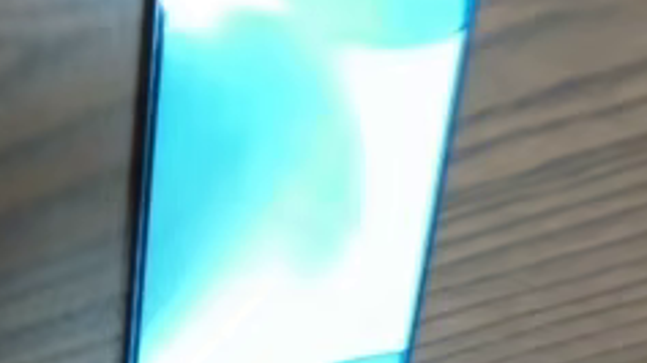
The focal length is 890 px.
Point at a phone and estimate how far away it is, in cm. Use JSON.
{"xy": [312, 20], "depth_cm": 19.4}
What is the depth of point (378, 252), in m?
0.22
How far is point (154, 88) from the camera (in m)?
0.19
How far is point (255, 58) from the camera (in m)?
0.19
